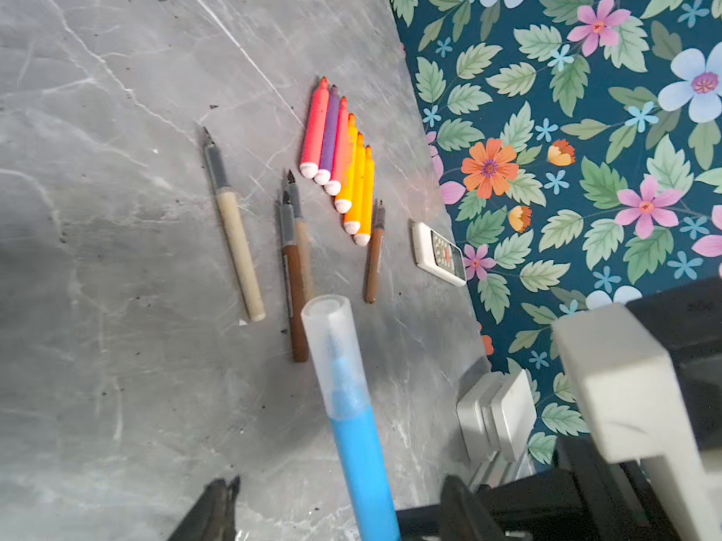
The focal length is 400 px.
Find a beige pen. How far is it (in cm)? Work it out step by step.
Location: (224, 193)
Endpoints: (210, 135), (259, 320)
Apparent size = sqrt((259 - 210)**2 + (320 - 135)**2) = 191 px
True size ~ 11.9 cm
Depth = focal length * true size / apparent size = 400 * 11.9 / 191 = 24.9 cm
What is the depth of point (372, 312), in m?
0.386
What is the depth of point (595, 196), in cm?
58.5
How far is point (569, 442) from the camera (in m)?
0.165
